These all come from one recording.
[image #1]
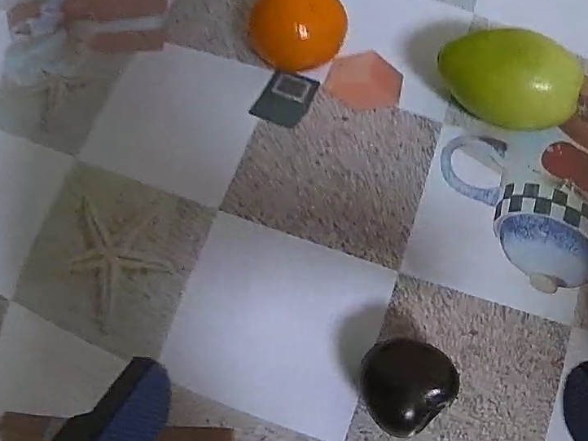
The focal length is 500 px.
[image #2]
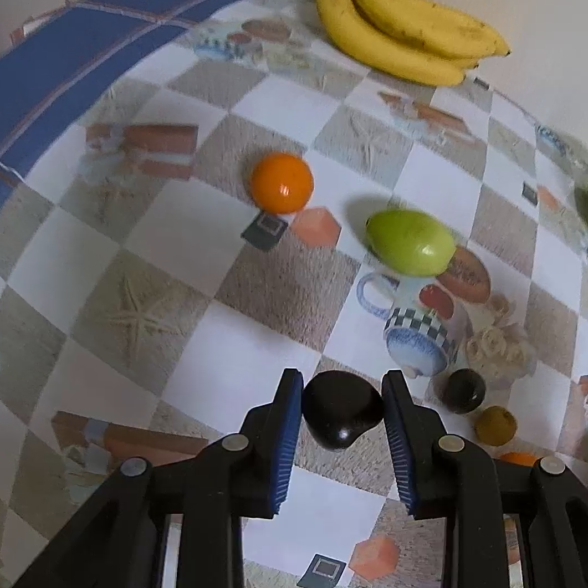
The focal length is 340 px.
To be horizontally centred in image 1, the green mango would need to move left.
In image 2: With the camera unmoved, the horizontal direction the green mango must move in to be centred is left.
